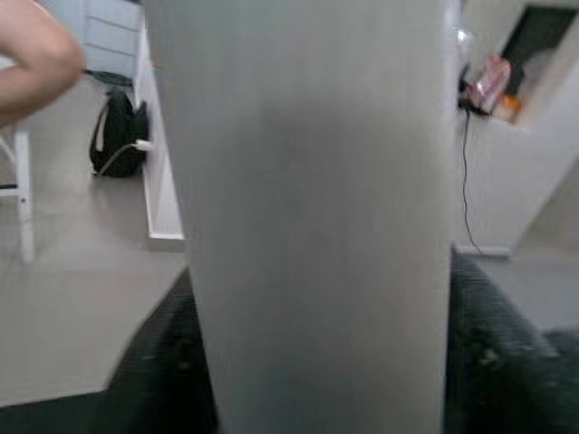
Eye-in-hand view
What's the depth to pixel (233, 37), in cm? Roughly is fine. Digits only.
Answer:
5
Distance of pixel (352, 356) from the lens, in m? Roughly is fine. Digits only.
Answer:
0.06
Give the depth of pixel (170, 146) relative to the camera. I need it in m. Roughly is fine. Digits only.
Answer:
0.06
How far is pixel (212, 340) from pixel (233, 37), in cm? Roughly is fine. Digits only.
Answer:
5
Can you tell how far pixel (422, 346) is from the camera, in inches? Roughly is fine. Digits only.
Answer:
2
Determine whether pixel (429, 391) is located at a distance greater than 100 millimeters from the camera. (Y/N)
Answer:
N
